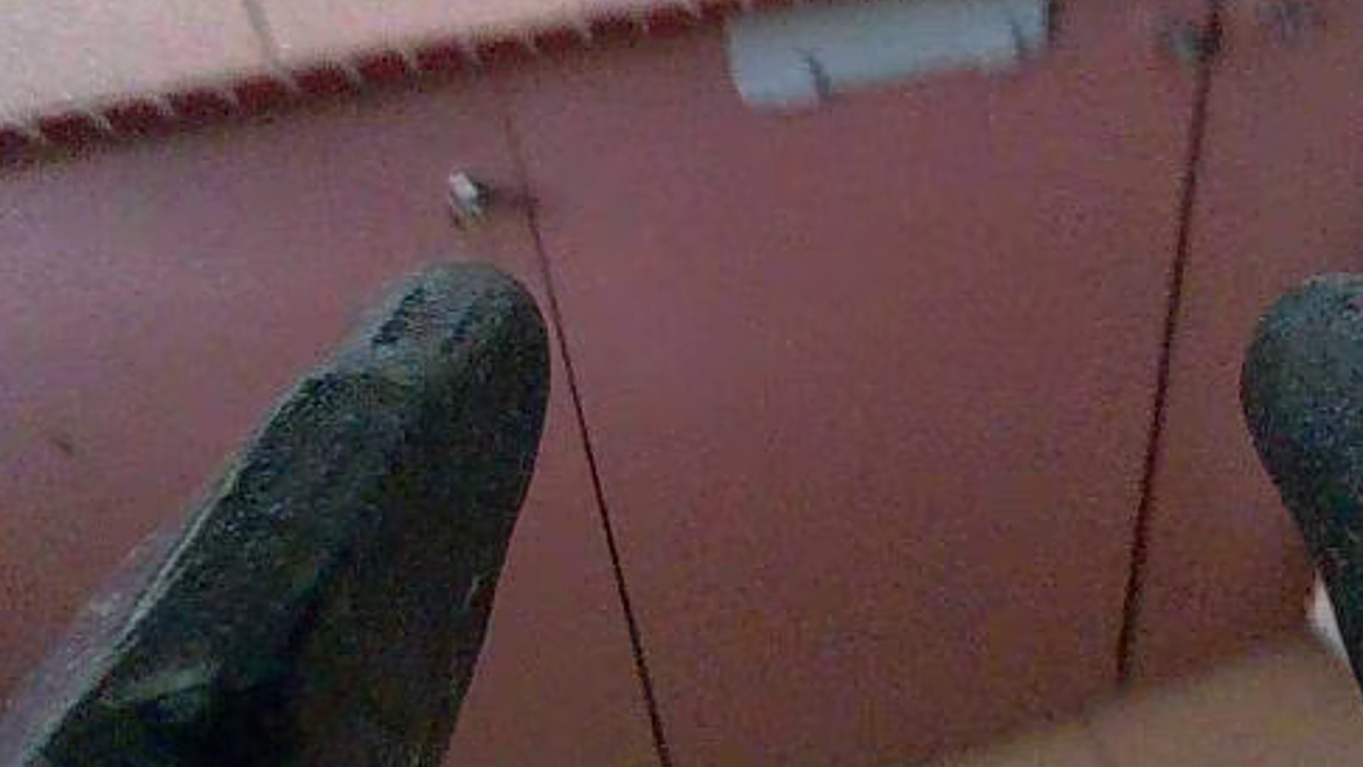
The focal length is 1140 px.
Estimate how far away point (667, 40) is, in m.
0.46
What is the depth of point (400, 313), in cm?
8.8
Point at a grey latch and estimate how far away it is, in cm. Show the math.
Position in the image: (892, 35)
Edges: (728, 69), (1051, 7)
Size in the image = √((1051 - 728)² + (69 - 7)²) = 329 px
Real size ≈ 14.4 cm
Depth = focal length × real size / size in the image = 1140 × 14.4 / 329 = 49.9 cm
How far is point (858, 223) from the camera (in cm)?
54.2
